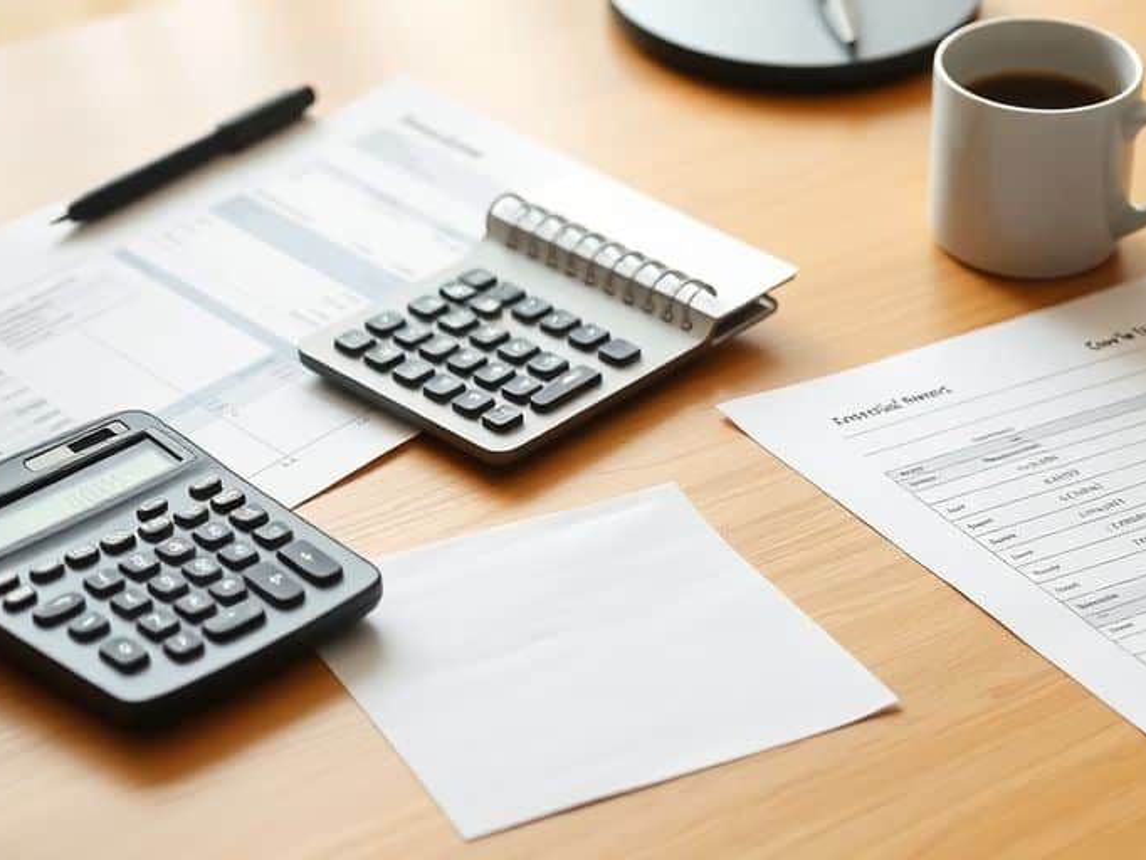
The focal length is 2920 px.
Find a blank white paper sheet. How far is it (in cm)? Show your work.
Position in the image: (587, 659)
Edge pixels: (333, 669), (849, 654)
Apparent size = √((849 - 333)² + (669 - 654)²) = 516 px
Actual size ≈ 15.0 cm
Depth = focal length · actual size / apparent size = 2920 · 15.0 / 516 = 84.9 cm
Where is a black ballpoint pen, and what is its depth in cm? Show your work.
Position in the image: (194, 155)
Edge pixels: (52, 220), (311, 93)
Apparent size = √((311 - 52)² + (220 - 93)²) = 288 px
Actual size ≈ 10.4 cm
Depth = focal length · actual size / apparent size = 2920 · 10.4 / 288 = 105.4 cm
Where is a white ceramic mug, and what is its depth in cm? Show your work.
Position in the image: (1040, 152)
Edge pixels: (1014, 272), (1071, 24)
Apparent size = √((1071 - 1014)² + (272 - 24)²) = 254 px
Actual size ≈ 8.7 cm
Depth = focal length · actual size / apparent size = 2920 · 8.7 / 254 = 100.0 cm
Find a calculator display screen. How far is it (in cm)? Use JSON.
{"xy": [49, 504], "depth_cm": 87.3}
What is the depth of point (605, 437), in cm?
93.2
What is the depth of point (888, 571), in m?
0.879
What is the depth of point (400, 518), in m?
0.899
